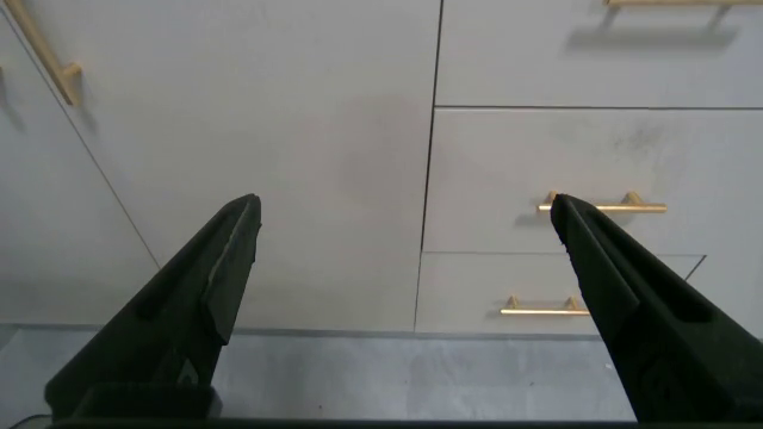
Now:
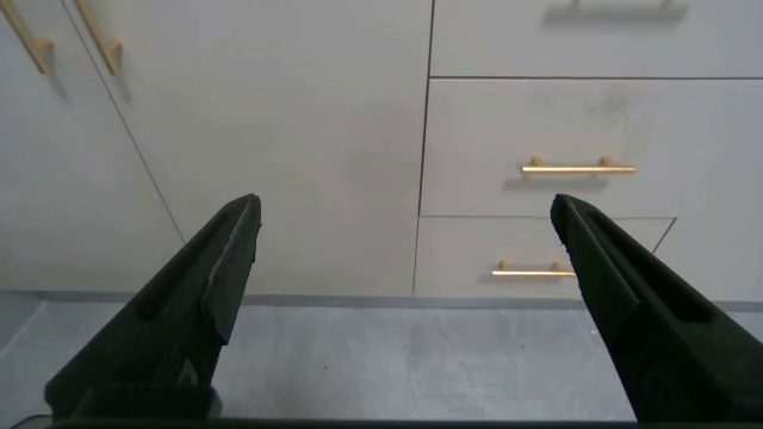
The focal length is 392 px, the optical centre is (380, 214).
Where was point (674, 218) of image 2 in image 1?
[703, 256]
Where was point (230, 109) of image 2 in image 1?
[209, 140]
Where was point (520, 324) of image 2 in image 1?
[528, 357]
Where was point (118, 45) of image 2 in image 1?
[77, 71]
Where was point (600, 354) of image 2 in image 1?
[615, 391]
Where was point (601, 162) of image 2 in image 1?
[626, 198]
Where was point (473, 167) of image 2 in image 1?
[483, 202]
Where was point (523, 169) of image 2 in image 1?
[540, 207]
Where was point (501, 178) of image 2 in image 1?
[513, 213]
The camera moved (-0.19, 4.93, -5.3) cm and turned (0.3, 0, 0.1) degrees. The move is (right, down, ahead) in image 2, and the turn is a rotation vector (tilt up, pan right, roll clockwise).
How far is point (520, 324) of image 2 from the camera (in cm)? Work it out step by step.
Match in image 1: (528, 357)
Lens distortion: small
Corrected for the turn = (528, 357) rotated by (-0.3, 0, -0.1) degrees = (529, 359)
Disparity in y = 359 - 324 = 35 px
Pixels from centre = 359 - 214 = 145 px
Depth = (focal length * move down - pixels from centre * move ahead) / disparity = (392 * 4.93 - 145 * (-5.3)) / 35 = (1932.56 - (-768.5)) / 35 = 2701.06 / 35 = 77.2 cm
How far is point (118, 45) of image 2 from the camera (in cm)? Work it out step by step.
Match in image 1: (77, 71)
Lens distortion: small
Corrected for the turn = (77, 71) rotated by (-0.3, 0, -0.1) degrees = (77, 74)
Disparity in x = 77 - 118 = -41 px
Pixels from centre = 77 - 380 = -303 px
Depth = (focal length * move right - pixels from centre * move ahead) / disparity = (392 * (-0.19) - (-303) * (-5.3)) / (-41) = (-74.48 - 1605.9) / (-41) = -1680.38 / (-41) = 41.0 cm
